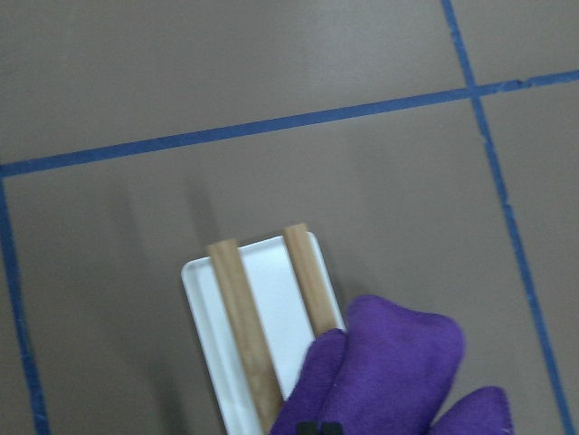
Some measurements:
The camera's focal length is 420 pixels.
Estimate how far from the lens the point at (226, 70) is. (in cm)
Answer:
It's 35.2 centimetres away.
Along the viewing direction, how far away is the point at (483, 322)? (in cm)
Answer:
About 35.5 centimetres from the camera.
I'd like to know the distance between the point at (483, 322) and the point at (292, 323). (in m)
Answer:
Close to 0.163 metres.
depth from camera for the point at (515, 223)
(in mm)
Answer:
Estimated at 370 millimetres.
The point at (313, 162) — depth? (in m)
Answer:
I'd say 0.352 metres.
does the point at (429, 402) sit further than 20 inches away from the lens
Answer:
no
